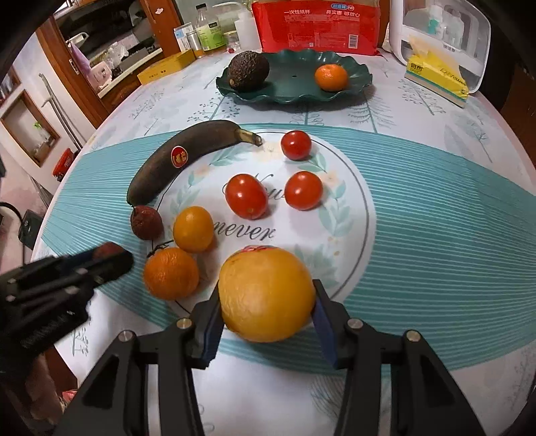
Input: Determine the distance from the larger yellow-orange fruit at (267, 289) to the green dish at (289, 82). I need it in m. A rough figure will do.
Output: 0.30 metres
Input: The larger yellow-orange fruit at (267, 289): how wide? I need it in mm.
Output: 46 millimetres
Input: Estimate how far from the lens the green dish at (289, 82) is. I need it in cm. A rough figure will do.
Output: 25 centimetres
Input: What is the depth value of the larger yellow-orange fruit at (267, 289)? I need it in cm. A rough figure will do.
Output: 9 centimetres
